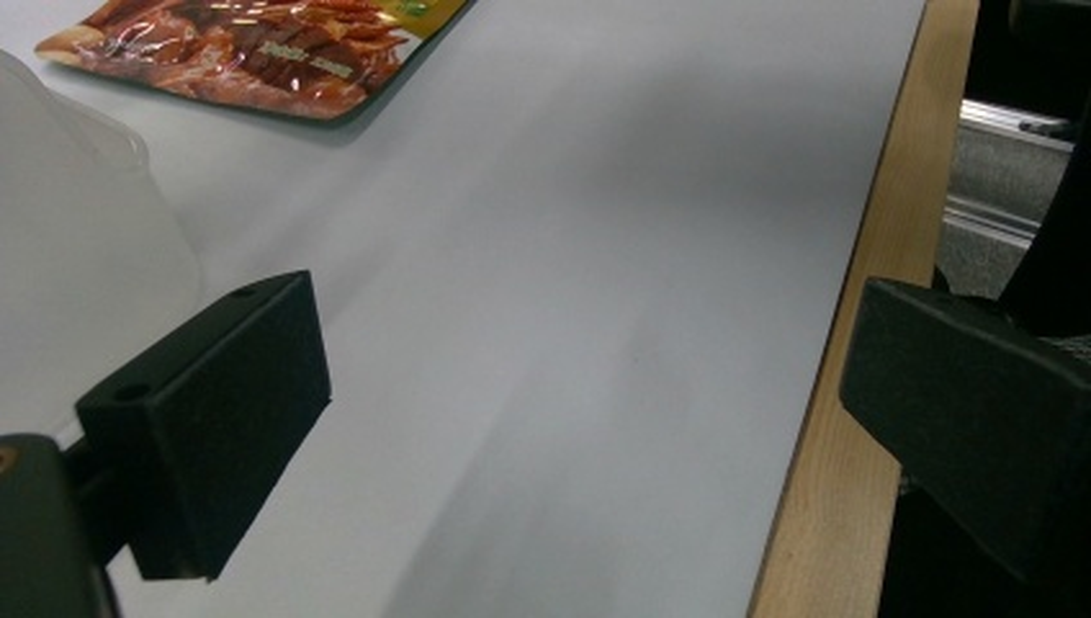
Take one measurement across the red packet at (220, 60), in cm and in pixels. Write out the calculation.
True span ≈ 16.0 cm
Endpoints: (47, 60), (407, 60)
Apparent span = 407 - 47 = 360 px
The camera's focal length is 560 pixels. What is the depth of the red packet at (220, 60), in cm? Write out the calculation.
Distance from the camera = focal length · true span / apparent span = 560 · 16.0 / 360 = 24.9 cm
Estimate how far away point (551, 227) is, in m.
0.202
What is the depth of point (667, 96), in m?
0.253
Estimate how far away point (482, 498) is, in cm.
14.3
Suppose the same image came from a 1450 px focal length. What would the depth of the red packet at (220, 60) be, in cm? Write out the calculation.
Distance from the camera = focal length · true span / apparent span = 1450 · 16.0 / 360 = 64.4 cm
